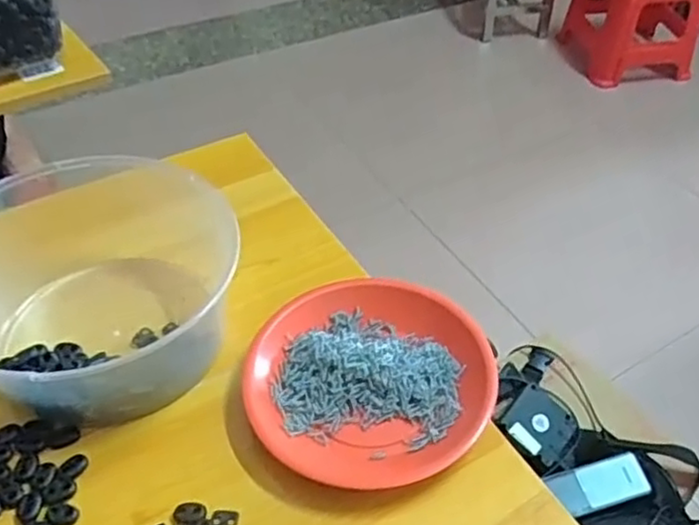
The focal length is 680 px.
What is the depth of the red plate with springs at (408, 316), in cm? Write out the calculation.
Endpoints: (241, 384), (498, 384)
Physical size ≈ 20.5 cm
Size in the image = 498 − 241 = 257 px
Distance = focal length × physical size / size in the image = 680 × 20.5 / 257 = 54.2 cm
